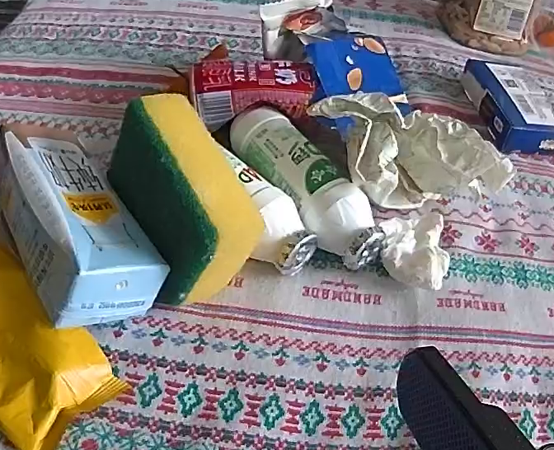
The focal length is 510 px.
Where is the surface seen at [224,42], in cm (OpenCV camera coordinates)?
(-4.1, -15.6, 41.4)

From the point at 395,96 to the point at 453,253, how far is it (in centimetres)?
11.4

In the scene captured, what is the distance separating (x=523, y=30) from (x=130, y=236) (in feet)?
1.439

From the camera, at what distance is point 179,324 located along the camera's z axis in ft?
0.762

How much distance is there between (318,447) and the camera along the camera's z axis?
0.199 m

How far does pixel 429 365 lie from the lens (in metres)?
0.106

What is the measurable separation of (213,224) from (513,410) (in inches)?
6.56

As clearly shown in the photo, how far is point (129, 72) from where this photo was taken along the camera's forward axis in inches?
14.64

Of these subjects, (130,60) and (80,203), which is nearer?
(80,203)

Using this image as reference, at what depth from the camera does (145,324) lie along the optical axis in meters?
0.230

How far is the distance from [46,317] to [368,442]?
0.149 meters

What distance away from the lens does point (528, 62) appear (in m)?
0.462

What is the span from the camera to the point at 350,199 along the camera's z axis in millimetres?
253

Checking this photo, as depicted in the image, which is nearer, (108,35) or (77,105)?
(77,105)

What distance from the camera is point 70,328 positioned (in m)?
0.203

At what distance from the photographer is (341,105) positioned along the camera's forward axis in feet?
0.836

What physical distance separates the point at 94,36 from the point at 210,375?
0.326 m

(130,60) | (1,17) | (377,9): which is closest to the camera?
(130,60)

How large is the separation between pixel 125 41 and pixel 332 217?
0.876ft

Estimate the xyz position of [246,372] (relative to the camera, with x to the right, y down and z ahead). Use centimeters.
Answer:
(-1.2, 6.5, 21.8)

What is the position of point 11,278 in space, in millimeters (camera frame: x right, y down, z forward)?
(-123, 26, 214)

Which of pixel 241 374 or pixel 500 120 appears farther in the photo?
pixel 500 120

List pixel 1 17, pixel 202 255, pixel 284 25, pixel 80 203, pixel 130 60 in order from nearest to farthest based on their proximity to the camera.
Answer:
pixel 202 255 → pixel 80 203 → pixel 284 25 → pixel 130 60 → pixel 1 17
